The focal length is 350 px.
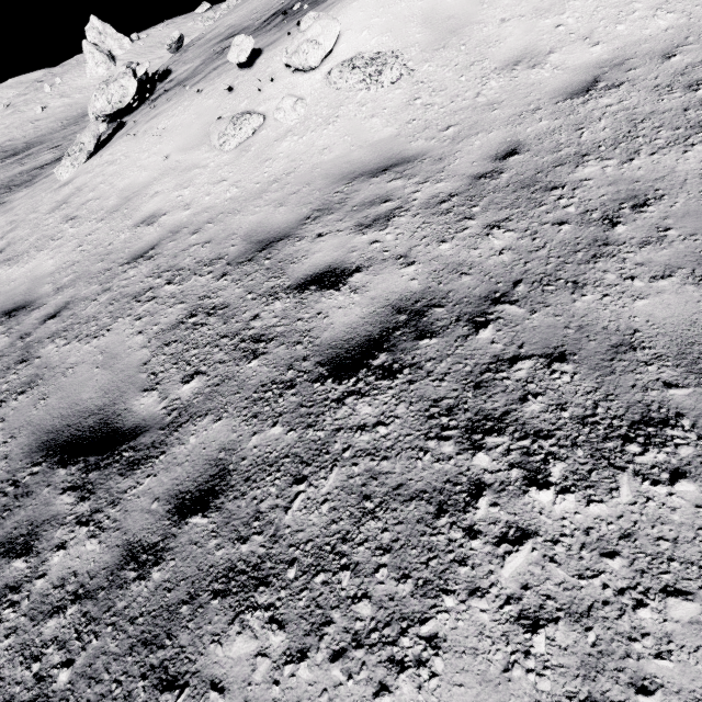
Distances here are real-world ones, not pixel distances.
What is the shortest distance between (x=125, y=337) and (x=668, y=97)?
5828 mm

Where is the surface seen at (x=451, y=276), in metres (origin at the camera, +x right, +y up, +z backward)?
(0.79, 0.58, -2.76)

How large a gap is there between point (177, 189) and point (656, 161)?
6302 millimetres

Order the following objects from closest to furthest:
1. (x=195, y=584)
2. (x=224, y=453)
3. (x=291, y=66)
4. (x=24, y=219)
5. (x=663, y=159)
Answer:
(x=195, y=584)
(x=224, y=453)
(x=663, y=159)
(x=291, y=66)
(x=24, y=219)

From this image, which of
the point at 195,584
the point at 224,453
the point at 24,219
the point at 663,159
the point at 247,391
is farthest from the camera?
the point at 24,219

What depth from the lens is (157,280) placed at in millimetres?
4242

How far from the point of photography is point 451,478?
1.77 m

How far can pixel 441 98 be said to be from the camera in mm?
4688

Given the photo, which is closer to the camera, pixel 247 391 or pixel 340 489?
pixel 340 489

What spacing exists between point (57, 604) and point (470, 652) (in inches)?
88.4

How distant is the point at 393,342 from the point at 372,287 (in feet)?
2.19

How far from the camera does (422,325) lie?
2.53m

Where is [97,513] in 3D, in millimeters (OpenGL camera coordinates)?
(-1696, -1088, -2344)

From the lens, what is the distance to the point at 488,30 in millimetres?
4820

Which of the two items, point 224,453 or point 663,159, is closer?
point 224,453

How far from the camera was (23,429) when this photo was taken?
10.6 feet

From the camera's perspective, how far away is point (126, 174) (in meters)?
6.91

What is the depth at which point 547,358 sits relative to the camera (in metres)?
2.04

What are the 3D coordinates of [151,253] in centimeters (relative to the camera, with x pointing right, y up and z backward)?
(-275, 134, -484)

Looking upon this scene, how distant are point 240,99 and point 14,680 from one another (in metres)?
7.87

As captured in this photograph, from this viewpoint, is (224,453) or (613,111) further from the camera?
(613,111)

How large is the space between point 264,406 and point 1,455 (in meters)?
2.59

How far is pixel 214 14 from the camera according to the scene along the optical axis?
35188 millimetres
